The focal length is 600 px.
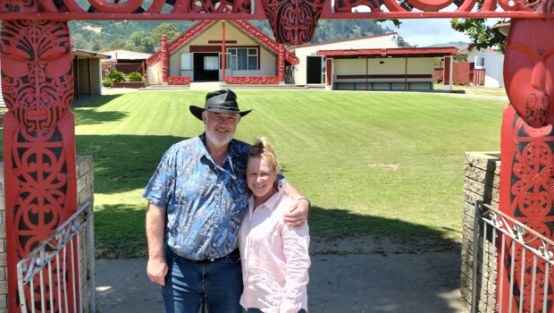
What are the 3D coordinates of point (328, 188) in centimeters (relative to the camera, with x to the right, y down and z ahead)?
(86, 53, 1022)

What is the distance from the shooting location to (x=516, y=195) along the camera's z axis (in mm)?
4583

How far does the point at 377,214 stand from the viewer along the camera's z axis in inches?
332

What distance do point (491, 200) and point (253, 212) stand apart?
8.26 ft

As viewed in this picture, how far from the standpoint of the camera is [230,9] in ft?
13.9

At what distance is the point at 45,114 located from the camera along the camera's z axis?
13.3 ft

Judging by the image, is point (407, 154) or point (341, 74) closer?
point (407, 154)

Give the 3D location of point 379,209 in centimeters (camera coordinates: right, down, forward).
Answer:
(146, 76, 869)

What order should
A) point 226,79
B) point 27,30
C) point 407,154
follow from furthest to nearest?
point 226,79 → point 407,154 → point 27,30

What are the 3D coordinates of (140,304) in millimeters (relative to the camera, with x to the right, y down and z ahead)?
(-1181, 1279, 5164)

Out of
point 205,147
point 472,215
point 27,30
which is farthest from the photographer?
point 472,215

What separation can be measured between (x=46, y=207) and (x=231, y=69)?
129 feet

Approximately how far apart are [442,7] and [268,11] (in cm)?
130

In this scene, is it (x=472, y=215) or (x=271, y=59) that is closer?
(x=472, y=215)

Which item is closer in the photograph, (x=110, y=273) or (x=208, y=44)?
(x=110, y=273)

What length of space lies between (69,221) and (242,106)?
20.8 m

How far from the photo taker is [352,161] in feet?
42.7

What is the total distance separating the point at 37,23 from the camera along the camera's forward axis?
4001 mm

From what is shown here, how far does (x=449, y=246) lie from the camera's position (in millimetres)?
6987

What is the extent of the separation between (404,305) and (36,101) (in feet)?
11.3

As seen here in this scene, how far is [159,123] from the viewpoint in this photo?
19.3 m

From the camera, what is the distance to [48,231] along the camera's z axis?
416cm

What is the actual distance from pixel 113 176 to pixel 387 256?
20.0 ft
